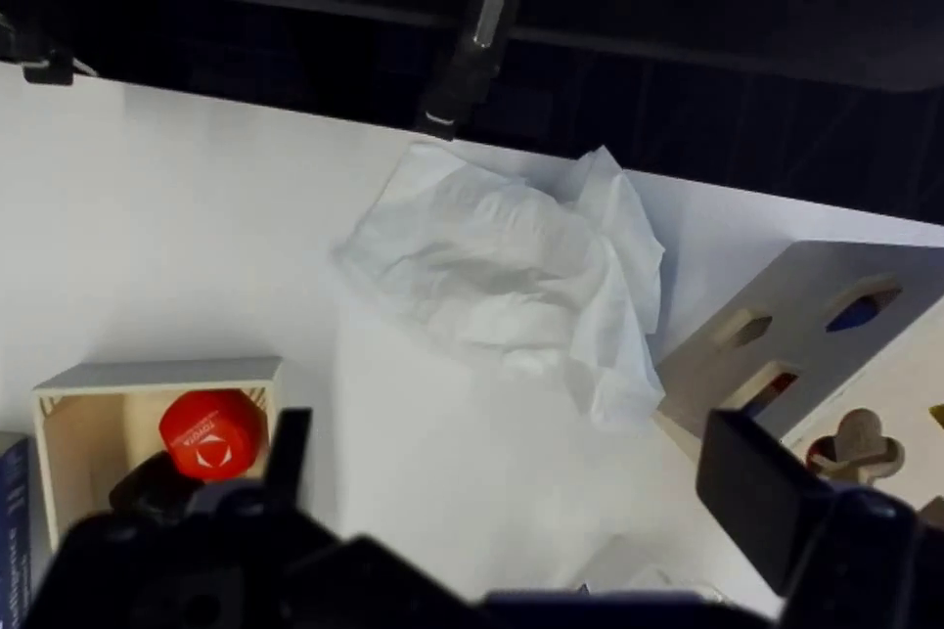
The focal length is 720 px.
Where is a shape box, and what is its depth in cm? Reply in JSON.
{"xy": [844, 356], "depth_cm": 33.3}
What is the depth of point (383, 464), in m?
0.466
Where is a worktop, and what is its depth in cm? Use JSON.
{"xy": [180, 215], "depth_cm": 43.3}
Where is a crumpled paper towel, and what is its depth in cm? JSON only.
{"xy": [511, 259], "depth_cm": 42.6}
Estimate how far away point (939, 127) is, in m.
1.226
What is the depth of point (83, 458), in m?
0.419
